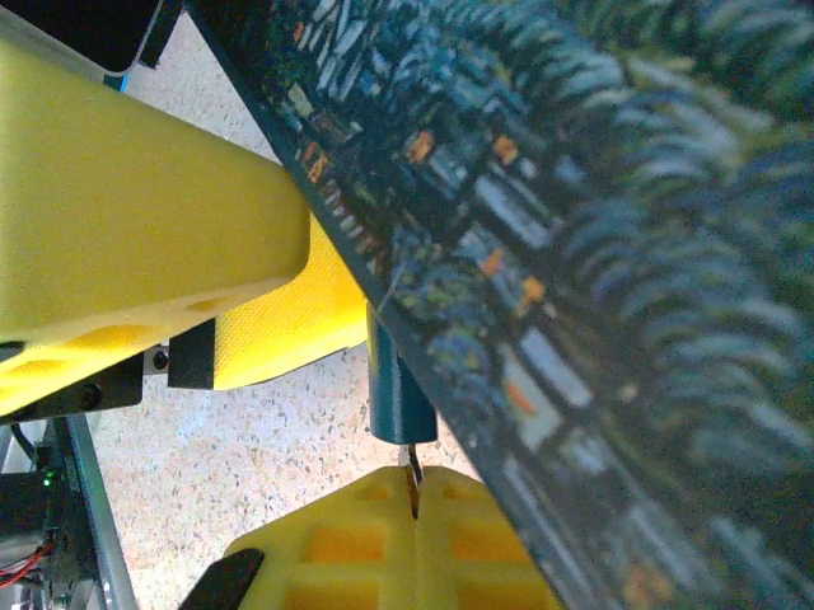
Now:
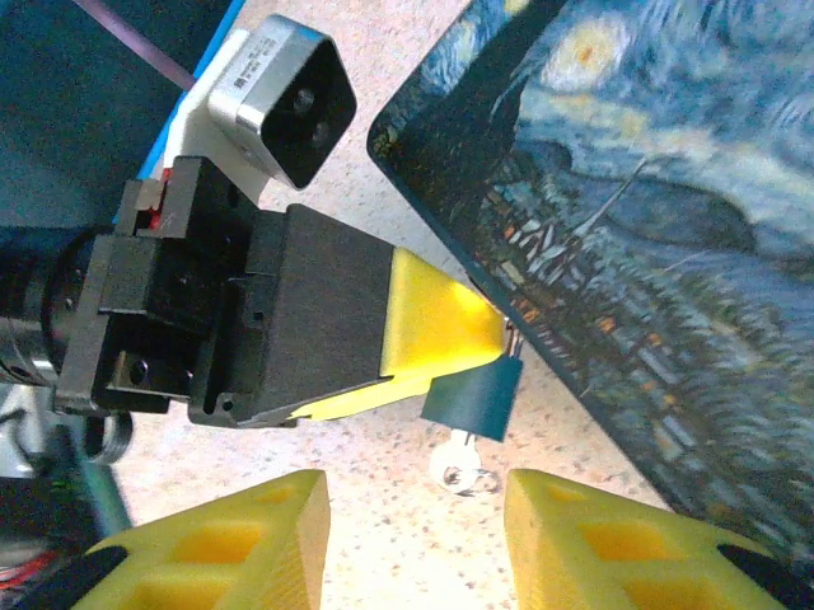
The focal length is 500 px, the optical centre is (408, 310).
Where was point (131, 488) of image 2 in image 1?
[110, 479]
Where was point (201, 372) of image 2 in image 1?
out of view
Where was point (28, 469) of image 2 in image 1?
[29, 461]
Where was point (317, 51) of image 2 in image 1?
moved
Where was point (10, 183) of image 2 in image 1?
out of view
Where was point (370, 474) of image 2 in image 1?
[306, 467]
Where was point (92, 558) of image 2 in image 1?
on the gripper
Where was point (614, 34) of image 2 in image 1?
out of view
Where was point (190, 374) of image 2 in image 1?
out of view
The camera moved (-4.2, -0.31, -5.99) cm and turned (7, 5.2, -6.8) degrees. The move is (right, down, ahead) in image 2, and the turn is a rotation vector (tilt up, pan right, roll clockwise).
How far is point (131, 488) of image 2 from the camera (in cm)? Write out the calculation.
In image 1: (110, 479)
Lens distortion: small
Corrected for the turn = (110, 479) rotated by (-7, -5.2, 6.8) degrees = (4, 520)
Parallax in x = 4 - 131 = -127 px
Pixels from centre = 4 - 408 = -404 px
Depth = (focal length * move right - pixels from centre * move ahead) / parallax = (500 * (-4.2) - (-404) * (-5.99)) / (-127) = (-2100 - 2419.96) / (-127) = -4519.96 / (-127) = 35.6 cm
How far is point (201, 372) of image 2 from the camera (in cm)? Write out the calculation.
In image 1: out of view, so can't triangulate
Depth by eye: about 13.7 cm
